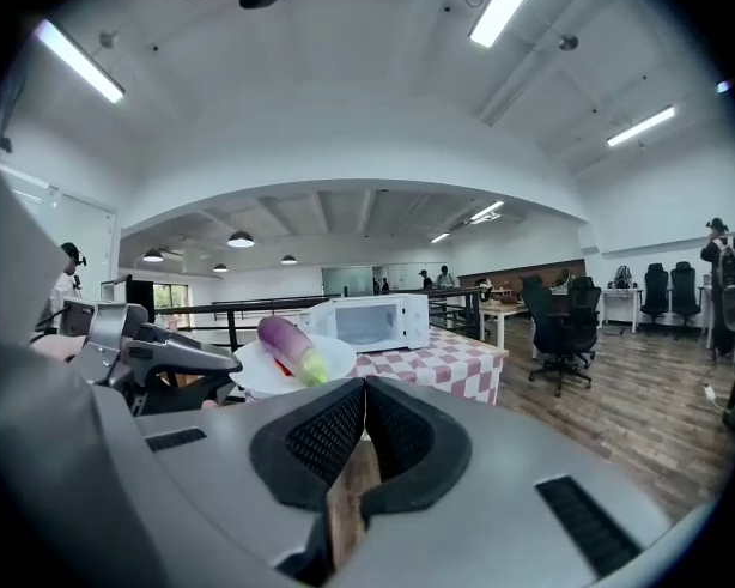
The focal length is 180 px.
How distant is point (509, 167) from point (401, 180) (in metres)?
1.871

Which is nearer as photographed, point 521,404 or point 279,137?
point 521,404

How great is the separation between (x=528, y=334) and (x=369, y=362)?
3921mm

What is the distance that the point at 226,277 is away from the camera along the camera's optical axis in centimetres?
571.8

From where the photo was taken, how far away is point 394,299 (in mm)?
838

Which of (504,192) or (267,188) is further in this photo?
(504,192)

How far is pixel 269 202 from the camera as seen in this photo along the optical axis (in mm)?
4208

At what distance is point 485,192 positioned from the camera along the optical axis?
6.147 feet

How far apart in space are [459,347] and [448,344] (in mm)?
78

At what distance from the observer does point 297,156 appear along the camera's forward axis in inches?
61.28

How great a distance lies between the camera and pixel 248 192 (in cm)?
157.3

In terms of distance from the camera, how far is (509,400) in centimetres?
128.8

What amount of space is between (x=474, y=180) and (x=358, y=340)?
2344 mm

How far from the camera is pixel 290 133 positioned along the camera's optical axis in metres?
1.525

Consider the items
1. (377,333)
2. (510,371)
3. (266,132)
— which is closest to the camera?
(377,333)

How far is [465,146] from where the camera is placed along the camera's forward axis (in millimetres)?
1815

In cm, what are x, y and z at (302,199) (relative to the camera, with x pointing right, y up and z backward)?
(-175.9, 253.6, -436.6)

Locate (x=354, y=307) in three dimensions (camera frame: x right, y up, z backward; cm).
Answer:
(-5.6, -5.9, -80.6)

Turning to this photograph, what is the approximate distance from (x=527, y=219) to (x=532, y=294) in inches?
160.91

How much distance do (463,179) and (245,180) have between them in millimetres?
2479

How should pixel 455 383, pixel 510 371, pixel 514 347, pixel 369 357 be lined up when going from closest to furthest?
1. pixel 455 383
2. pixel 369 357
3. pixel 510 371
4. pixel 514 347

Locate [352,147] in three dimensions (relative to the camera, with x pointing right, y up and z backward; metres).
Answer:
(-0.164, 1.580, -1.629)
